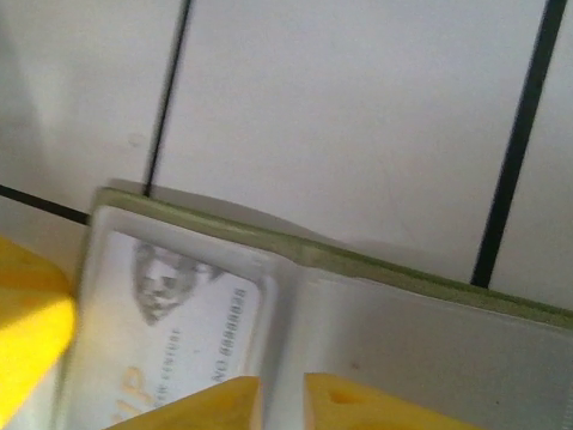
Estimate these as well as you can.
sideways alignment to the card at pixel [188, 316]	left 2.4cm
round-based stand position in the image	no round-based stand visible
